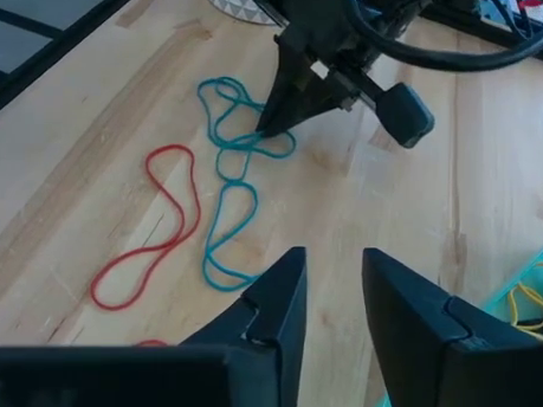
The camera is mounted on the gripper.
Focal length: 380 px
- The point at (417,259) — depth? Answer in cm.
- Measured from the camera, the point at (417,259) is 29.1 centimetres away.
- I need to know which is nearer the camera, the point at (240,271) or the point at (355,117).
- Looking at the point at (240,271) and the point at (355,117), the camera sits closer to the point at (240,271).
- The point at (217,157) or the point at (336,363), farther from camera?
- Measured from the camera, the farther of the point at (217,157) and the point at (336,363) is the point at (217,157).
